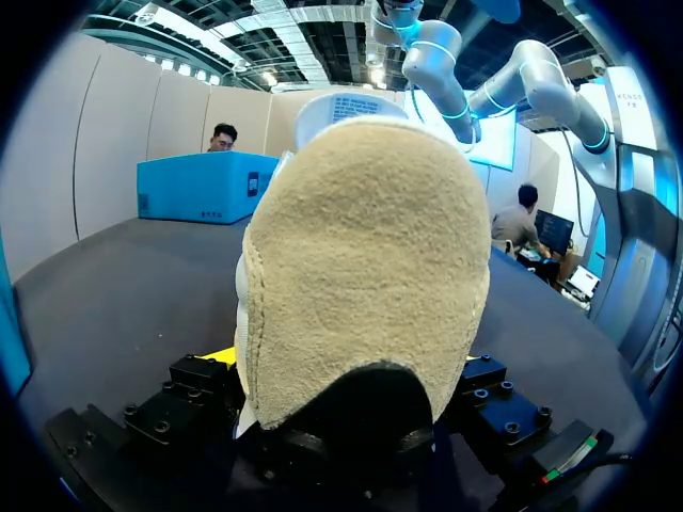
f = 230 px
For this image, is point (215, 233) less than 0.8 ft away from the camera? No.
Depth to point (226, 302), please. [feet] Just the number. 0.6
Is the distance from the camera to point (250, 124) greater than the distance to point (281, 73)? No.
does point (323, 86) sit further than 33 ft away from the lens No.
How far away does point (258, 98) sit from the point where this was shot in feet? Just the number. 6.8
